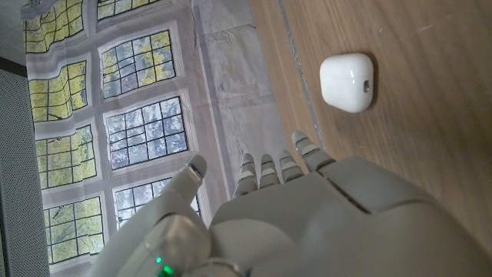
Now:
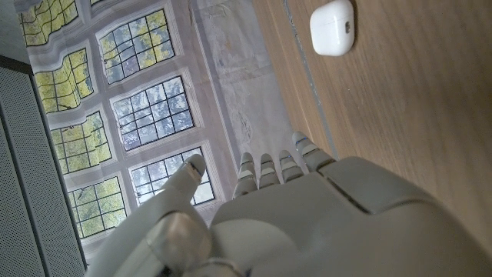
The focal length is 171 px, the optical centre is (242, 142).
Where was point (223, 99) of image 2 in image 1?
[221, 124]
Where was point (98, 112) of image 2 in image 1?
[89, 126]
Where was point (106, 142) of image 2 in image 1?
[93, 158]
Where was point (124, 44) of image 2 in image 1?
[126, 60]
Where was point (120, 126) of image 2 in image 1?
[110, 143]
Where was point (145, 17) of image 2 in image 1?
[150, 36]
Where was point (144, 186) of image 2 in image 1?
[126, 211]
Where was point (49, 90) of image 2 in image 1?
[42, 98]
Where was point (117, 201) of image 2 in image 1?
[95, 224]
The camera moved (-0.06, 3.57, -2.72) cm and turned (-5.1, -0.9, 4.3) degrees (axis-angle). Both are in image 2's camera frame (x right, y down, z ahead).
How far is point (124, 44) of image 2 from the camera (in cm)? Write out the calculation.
In image 1: (126, 60)
Lens distortion: small, but non-square pixels can throw off triangulation
Estimated depth ≈ 60.3 cm
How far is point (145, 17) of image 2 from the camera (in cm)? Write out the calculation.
In image 1: (150, 36)
Lens distortion: small, but non-square pixels can throw off triangulation
Estimated depth ≈ 59.1 cm
